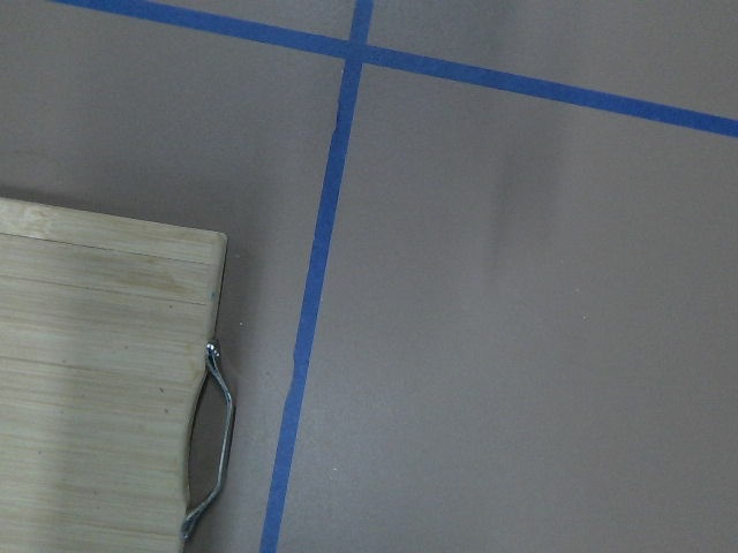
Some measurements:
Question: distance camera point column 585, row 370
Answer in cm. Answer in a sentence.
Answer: Point column 585, row 370 is at a depth of 33.3 cm.

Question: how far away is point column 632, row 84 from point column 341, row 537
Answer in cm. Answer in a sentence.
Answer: A straight line from point column 341, row 537 to point column 632, row 84 would be 33.0 cm long.

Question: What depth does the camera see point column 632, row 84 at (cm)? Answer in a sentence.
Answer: The distance from the camera to point column 632, row 84 is 32.4 cm.

